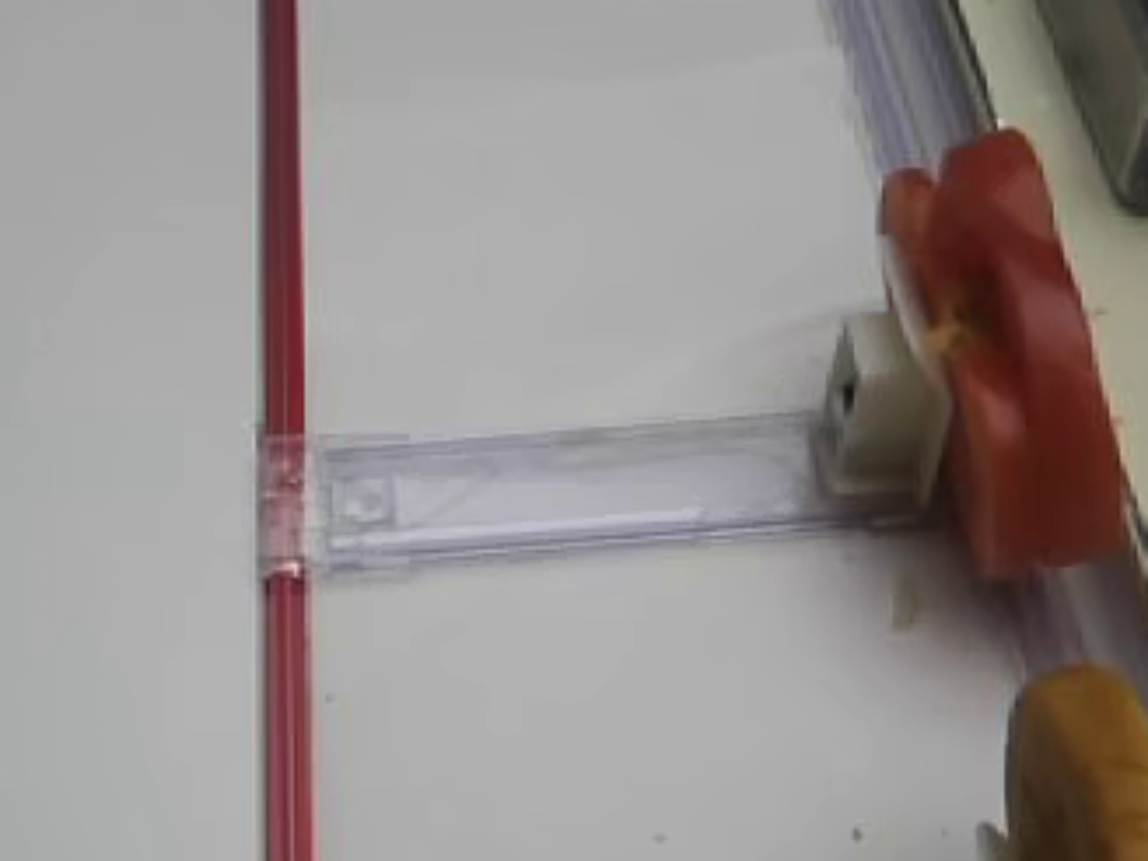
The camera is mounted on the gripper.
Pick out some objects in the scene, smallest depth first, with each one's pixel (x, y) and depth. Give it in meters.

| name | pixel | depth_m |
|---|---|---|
| red tomato slice | [1034, 470] | 0.335 |
| white plastic clip | [887, 397] | 0.369 |
| clear plastic strip | [351, 505] | 0.410 |

